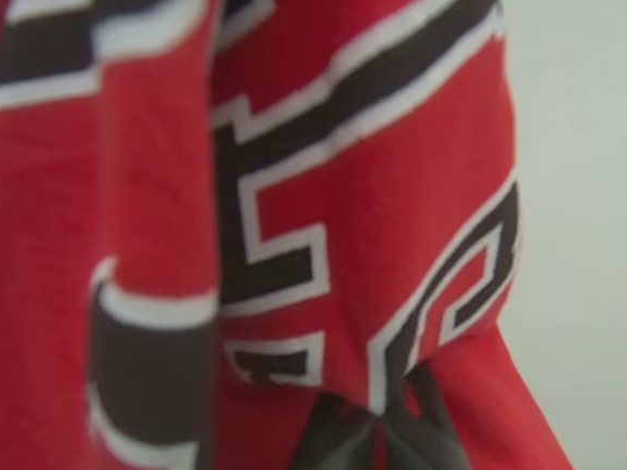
Prompt: closer one? pixel (615, 153) / pixel (551, 334)
Use a full sentence.
Response: For pixel (615, 153) versus pixel (551, 334), closer to the camera is pixel (615, 153).

Prompt: Between pixel (551, 334) and pixel (569, 66), what's the distance? Report lengths in cm. Use a full sentence.
Response: Between pixel (551, 334) and pixel (569, 66), the distance is 25.5 centimeters.

Prompt: Next: depth of pixel (561, 341) minus depth of pixel (611, 59). Report lengths in cm. Use a full sentence.
Response: The depth offset of pixel (561, 341) relative to pixel (611, 59) is 8.0 centimeters.

Prompt: Is it more than 75 centimeters from the camera to pixel (522, 2)?
Response: No.

Prompt: Pixel (569, 66) — depth? Report lengths in cm. Use a full sentence.
Response: Relative to the camera, pixel (569, 66) sits at a depth of 44.5 centimeters.

Prompt: How far is pixel (597, 382) from where the picture was taken? Report lengths in cm. Use a full sentence.
Response: Judging by eye, pixel (597, 382) is 46.6 centimeters from the camera.

